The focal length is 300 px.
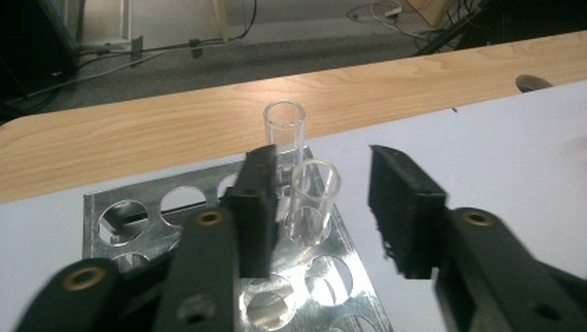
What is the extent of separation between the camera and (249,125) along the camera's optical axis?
0.279 m

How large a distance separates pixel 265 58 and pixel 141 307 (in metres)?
1.432

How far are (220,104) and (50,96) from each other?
48.52 inches

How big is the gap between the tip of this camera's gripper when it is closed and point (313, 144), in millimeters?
137

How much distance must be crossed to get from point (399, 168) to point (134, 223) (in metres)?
0.103

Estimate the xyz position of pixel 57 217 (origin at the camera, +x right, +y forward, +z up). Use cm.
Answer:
(-15.4, 19.4, -3.4)

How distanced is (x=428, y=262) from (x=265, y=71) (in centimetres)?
134.6

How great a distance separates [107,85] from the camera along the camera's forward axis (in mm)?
1206

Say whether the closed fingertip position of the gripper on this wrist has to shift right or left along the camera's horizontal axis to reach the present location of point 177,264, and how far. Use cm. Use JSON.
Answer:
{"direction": "left", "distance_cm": 3.2}

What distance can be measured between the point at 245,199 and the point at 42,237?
0.186 meters

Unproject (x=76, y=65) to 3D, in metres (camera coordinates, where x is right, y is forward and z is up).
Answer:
(-0.881, 1.212, 0.409)

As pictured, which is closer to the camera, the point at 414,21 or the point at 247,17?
the point at 247,17

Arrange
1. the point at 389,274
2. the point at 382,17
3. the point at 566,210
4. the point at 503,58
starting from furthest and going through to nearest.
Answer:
the point at 382,17
the point at 503,58
the point at 566,210
the point at 389,274

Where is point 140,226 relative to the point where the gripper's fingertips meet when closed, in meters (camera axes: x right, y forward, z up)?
(-0.071, 0.007, -0.017)

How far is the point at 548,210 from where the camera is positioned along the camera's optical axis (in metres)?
0.230

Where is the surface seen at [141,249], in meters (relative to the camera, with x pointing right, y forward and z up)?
(-0.058, 0.114, -0.032)

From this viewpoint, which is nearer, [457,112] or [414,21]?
[457,112]

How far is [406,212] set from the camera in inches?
3.10

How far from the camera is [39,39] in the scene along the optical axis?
1.057 m

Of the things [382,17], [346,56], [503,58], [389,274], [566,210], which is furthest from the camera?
[382,17]

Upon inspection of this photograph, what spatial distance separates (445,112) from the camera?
0.925 feet

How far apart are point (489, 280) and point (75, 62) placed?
1.530m

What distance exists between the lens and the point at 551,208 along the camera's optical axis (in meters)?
0.232

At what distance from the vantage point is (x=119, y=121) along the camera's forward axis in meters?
0.271

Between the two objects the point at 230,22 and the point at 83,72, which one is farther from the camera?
the point at 230,22

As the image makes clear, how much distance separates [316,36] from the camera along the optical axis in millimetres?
1524

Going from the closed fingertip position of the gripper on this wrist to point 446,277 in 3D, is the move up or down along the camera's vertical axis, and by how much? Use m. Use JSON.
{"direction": "down", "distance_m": 0.019}
